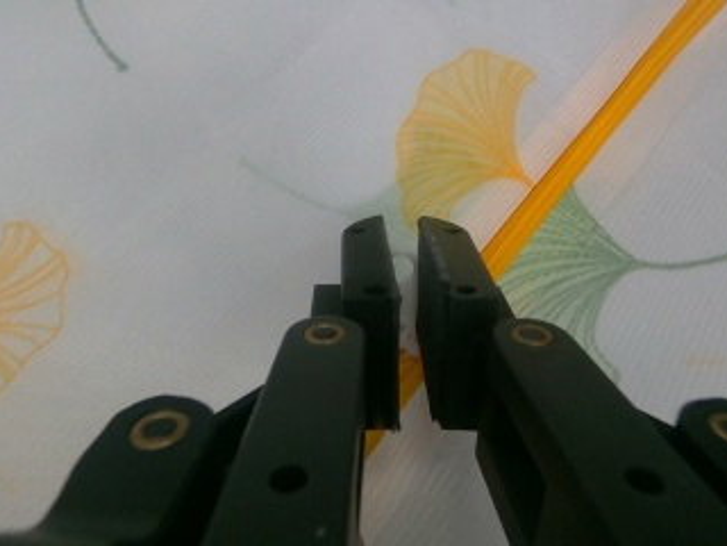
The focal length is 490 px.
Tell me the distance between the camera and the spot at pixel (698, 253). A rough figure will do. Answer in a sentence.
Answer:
It's 12 centimeters away.
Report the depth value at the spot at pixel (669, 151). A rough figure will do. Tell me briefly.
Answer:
Roughly 12 centimeters.
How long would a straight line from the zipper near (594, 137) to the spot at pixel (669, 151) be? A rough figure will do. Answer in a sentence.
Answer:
My estimate is 2 centimeters.
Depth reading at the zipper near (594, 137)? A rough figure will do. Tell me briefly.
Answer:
Estimated at 12 centimeters.
